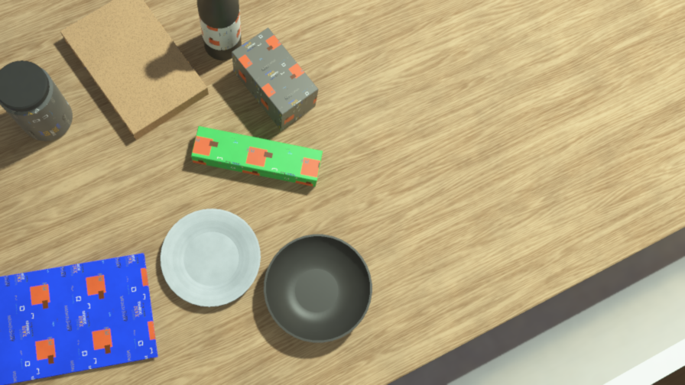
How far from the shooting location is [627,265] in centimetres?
189.4

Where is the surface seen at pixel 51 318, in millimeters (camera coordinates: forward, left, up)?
(1121, 416, -180)

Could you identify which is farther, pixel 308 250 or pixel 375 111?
pixel 375 111

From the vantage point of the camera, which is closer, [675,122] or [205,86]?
[205,86]

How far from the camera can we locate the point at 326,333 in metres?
1.141

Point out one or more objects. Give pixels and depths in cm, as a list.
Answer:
- plate (210,257): 117.1 cm
- box (256,156): 118.2 cm
- jar (34,101): 106.2 cm

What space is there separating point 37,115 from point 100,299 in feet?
0.902

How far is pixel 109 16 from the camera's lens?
122.0 cm

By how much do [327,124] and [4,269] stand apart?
528 millimetres

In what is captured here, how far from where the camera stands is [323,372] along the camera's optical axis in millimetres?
1151

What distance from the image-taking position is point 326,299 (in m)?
1.173

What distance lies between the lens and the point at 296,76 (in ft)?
3.860

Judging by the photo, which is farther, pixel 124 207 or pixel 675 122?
pixel 675 122

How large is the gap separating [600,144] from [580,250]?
0.183m

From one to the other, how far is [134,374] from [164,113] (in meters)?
0.389

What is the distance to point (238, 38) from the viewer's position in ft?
3.988

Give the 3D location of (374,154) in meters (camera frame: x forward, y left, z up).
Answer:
(1.240, -0.050, 0.060)

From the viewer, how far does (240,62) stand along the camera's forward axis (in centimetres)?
117.4
